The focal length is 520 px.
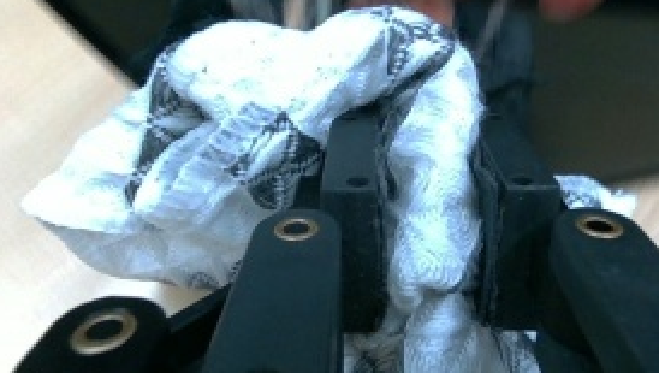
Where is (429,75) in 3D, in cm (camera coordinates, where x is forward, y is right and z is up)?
(9.2, 1.8, 2.0)

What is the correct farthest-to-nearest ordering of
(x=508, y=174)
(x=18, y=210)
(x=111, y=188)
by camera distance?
1. (x=18, y=210)
2. (x=111, y=188)
3. (x=508, y=174)

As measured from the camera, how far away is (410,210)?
84 millimetres

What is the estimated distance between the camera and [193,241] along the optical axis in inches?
4.00

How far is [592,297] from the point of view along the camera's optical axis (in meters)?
0.06

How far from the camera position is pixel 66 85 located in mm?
191

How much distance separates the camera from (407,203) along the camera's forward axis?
85mm

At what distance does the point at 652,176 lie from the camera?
6.06 inches

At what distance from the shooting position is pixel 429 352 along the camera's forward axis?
8.1 cm

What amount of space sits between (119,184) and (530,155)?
2.92 inches

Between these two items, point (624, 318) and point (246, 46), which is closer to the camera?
point (624, 318)

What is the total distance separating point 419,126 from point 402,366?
3.9cm

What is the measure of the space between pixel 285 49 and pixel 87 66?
132 mm

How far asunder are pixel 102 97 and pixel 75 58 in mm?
23

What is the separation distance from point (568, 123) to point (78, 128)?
0.15 meters

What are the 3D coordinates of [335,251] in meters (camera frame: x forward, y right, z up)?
(0.067, 0.001, -0.008)

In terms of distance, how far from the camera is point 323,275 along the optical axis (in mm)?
64

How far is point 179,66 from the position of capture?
0.305 ft

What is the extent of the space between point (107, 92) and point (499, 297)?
15.6 cm

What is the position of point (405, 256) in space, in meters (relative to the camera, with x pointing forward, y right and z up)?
(0.081, 0.012, -0.011)

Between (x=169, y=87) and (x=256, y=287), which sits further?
(x=169, y=87)

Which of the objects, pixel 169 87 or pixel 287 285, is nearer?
pixel 287 285

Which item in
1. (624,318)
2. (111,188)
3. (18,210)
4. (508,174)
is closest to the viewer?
(624,318)
